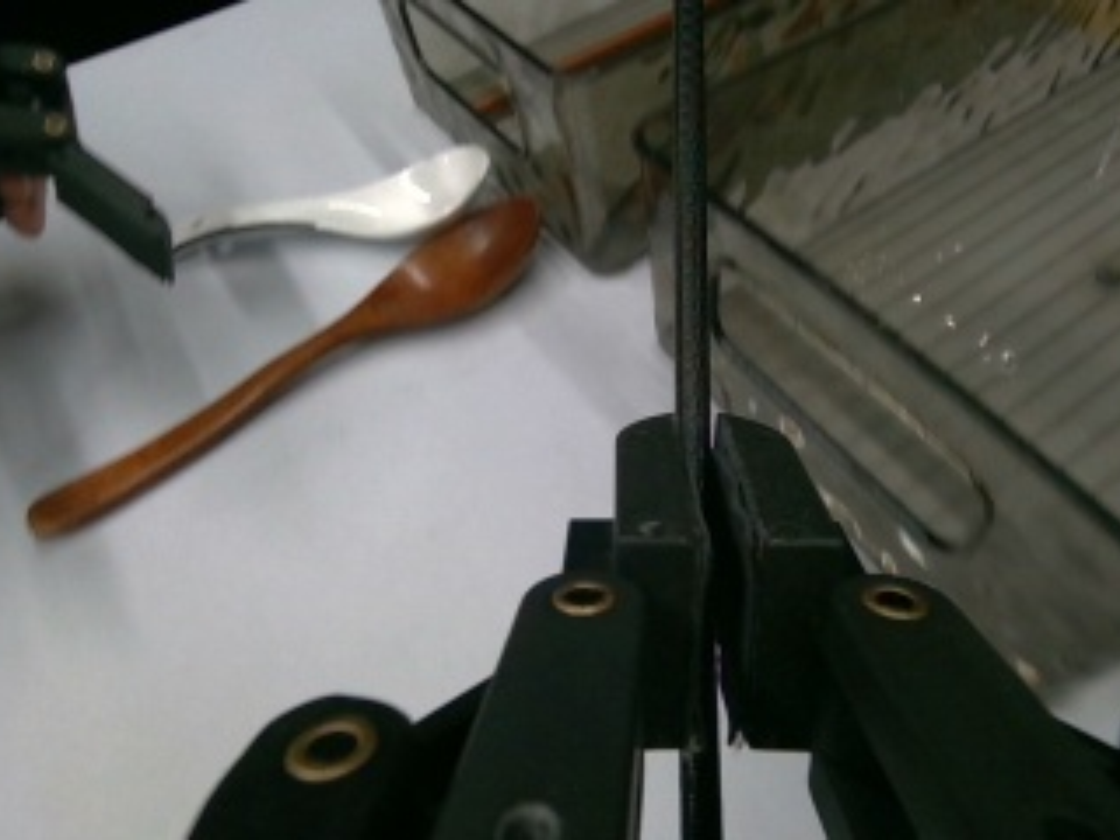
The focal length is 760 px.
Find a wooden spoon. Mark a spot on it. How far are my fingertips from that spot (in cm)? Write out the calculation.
Where the fingertips would meet: pixel (678, 478), depth ≈ 11.2 cm
Wooden spoon: pixel (456, 271), depth ≈ 25.6 cm
Forward = object depth − fingertip depth = 25.6 − 11.2 = 14.4 cm
Right of the fingertips ≈ -6.3 cm
Down from the fingertips ≈ -5.9 cm
Total distance = √(forward² + right² + down²) = √(14.4² + (-6.3)² + (-5.9)²) = 16.8 cm
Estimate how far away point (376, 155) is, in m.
0.318
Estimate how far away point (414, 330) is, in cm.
25.9
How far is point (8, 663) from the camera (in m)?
0.206
